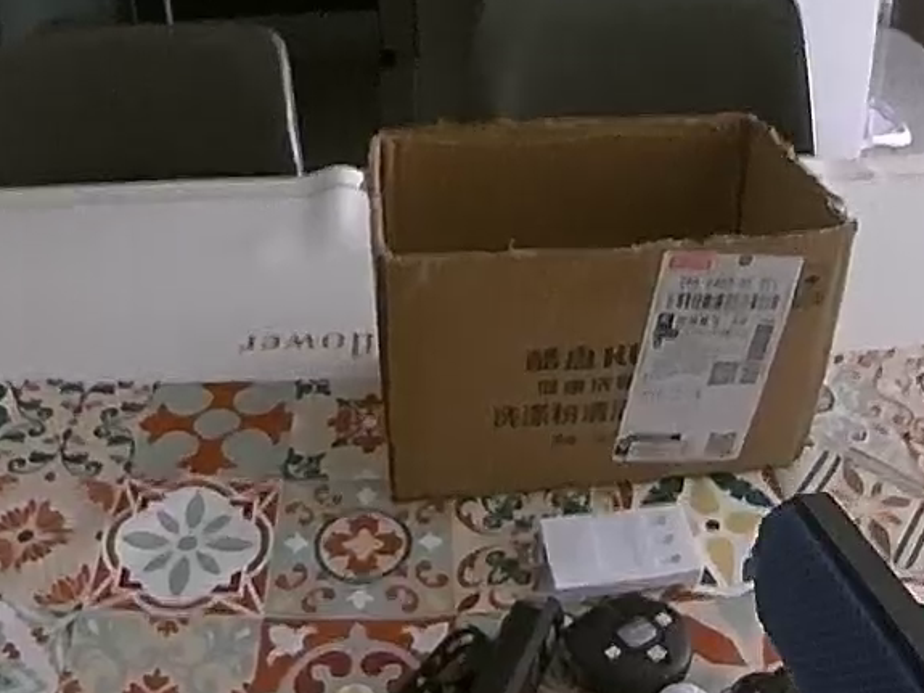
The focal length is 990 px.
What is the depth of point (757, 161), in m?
0.537
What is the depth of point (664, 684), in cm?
37.7
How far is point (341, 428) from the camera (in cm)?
57.9
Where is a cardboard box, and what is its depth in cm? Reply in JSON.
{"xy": [584, 278], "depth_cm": 44.0}
